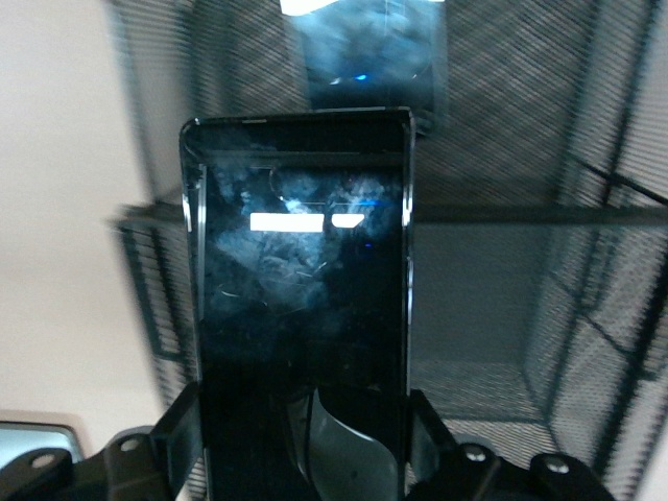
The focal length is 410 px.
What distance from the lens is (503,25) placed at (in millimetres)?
258

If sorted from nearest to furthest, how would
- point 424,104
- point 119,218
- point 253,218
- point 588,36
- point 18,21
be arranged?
point 253,218, point 119,218, point 424,104, point 588,36, point 18,21

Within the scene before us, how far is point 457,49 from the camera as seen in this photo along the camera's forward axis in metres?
0.266

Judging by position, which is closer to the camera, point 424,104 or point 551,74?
point 424,104

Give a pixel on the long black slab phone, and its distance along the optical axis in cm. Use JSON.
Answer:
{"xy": [301, 303], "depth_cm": 12.6}

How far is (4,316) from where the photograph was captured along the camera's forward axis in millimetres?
390

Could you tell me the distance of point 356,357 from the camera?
126 mm

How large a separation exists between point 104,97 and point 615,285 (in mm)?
363

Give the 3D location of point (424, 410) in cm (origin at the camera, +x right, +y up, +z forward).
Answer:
(2.8, -5.1, 13.1)

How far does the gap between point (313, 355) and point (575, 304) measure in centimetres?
21.9

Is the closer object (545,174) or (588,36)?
(588,36)

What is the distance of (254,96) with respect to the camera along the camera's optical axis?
0.946 ft

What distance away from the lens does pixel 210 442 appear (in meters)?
0.138

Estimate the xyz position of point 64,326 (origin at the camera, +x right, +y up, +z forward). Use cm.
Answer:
(-26.4, -7.2, 38.8)

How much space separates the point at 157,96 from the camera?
19.3 cm

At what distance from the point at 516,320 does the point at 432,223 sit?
0.225 metres

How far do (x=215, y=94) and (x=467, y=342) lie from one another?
282 mm

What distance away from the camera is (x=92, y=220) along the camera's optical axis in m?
0.341
